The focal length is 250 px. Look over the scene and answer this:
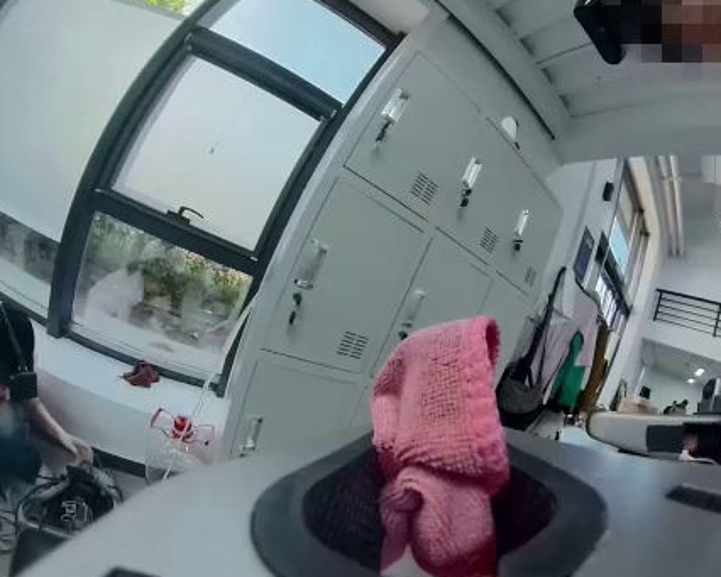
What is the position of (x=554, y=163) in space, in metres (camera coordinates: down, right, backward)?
(-0.973, 1.387, -1.446)

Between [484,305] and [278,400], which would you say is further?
[484,305]

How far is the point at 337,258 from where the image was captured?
598 mm

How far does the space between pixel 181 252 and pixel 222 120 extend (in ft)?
2.019

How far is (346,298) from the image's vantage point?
62.3cm

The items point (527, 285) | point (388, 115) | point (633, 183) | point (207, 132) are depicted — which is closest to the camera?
point (388, 115)

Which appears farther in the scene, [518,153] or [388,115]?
[518,153]

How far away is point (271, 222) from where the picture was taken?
1184 mm

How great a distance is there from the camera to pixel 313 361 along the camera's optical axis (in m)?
0.620

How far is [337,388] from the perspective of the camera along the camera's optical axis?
0.655 m

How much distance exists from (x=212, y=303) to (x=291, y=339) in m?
0.811

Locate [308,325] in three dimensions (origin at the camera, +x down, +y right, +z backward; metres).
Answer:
(0.086, -0.122, -0.602)

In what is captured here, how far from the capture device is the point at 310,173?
1194 mm

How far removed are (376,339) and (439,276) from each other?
0.253m

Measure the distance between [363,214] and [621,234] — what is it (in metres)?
4.773

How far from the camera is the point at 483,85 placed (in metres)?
1.128

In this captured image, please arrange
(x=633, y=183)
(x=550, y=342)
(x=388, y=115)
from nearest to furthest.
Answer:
(x=388, y=115) < (x=550, y=342) < (x=633, y=183)

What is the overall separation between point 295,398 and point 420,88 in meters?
0.875

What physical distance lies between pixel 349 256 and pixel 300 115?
0.969 metres

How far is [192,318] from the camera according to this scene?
1.166m

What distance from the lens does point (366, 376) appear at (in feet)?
2.228

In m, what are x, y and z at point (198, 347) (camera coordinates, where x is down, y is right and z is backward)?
(0.280, -0.809, -1.193)

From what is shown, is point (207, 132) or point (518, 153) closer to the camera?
point (518, 153)
